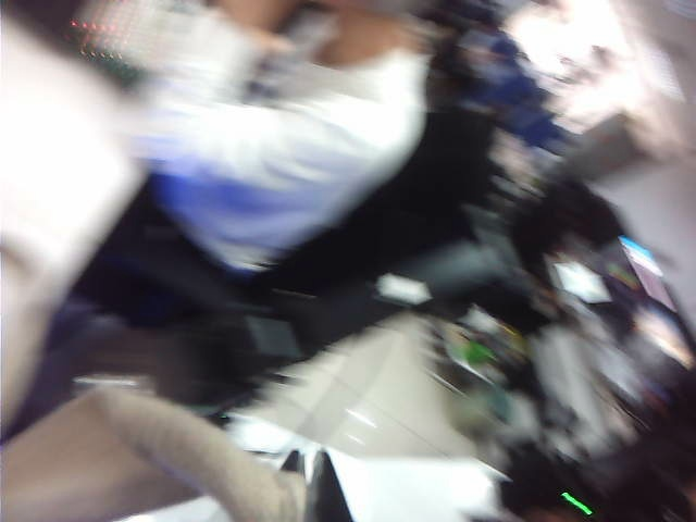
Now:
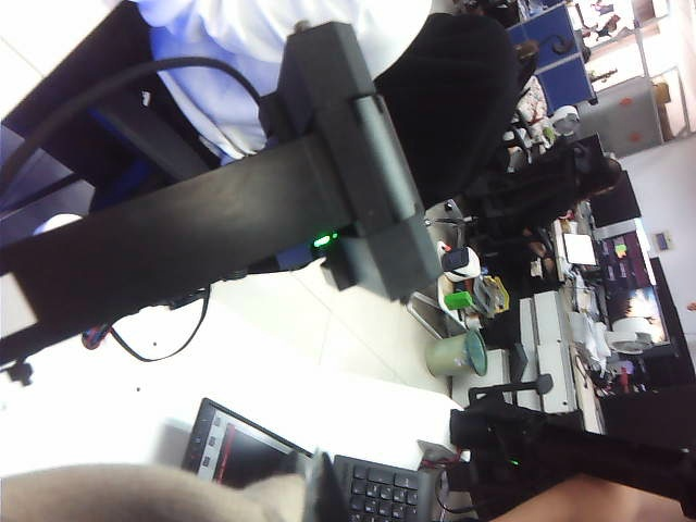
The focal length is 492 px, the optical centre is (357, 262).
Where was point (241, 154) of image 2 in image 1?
[248, 264]
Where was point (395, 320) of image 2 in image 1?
[415, 385]
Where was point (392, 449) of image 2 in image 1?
out of view
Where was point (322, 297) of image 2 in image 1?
[340, 376]
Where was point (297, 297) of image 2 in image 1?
[316, 382]
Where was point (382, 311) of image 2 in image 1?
[401, 378]
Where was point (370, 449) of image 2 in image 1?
out of view
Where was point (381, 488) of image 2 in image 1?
out of view
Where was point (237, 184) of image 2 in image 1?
moved
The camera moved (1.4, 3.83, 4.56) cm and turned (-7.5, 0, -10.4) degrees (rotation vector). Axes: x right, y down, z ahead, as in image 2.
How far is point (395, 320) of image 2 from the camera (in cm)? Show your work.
Same point in image 1: (415, 385)
Lens distortion: small
Without the rotation = (415, 385) rotated by (7.5, 0, 10.4) degrees = (397, 327)
Shift in y = 327 - 320 = 7 px, too small to triangulate
Depth by eye ~ 240.1 cm
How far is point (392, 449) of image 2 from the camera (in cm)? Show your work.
Same point in image 1: out of view, so can't triangulate
Depth by eye ~ 73.8 cm
